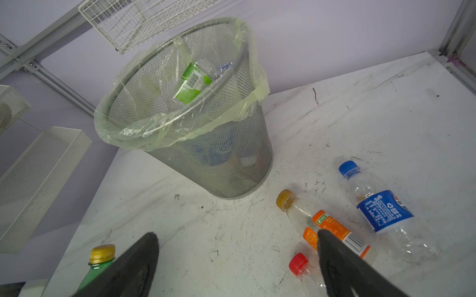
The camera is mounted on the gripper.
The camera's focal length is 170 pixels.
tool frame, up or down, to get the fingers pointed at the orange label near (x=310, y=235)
down
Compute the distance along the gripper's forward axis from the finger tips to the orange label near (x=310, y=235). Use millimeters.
roughly 117 mm
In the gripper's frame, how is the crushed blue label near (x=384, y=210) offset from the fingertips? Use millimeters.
right by 224 mm; down by 108 mm; forward by 115 mm
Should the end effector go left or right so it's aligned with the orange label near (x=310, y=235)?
right
